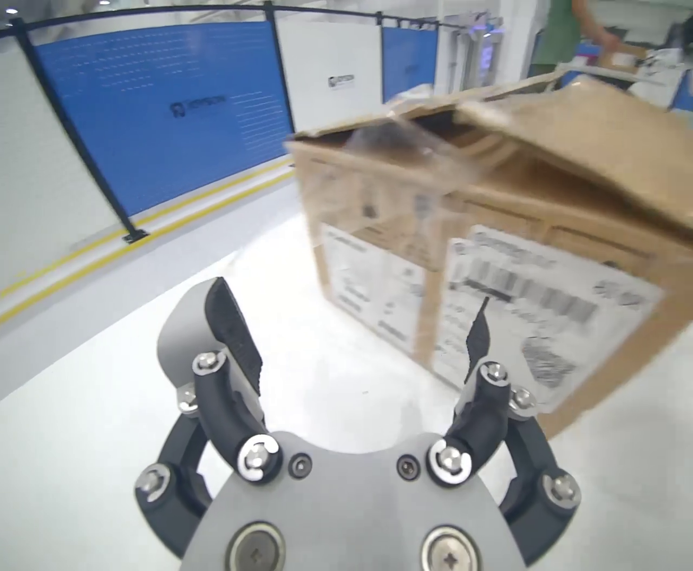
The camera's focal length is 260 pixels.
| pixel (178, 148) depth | 159 centimetres. |
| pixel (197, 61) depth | 148 centimetres. |
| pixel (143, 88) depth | 133 centimetres. |
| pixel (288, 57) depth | 191 centimetres. |
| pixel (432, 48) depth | 310 centimetres. |
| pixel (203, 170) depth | 176 centimetres. |
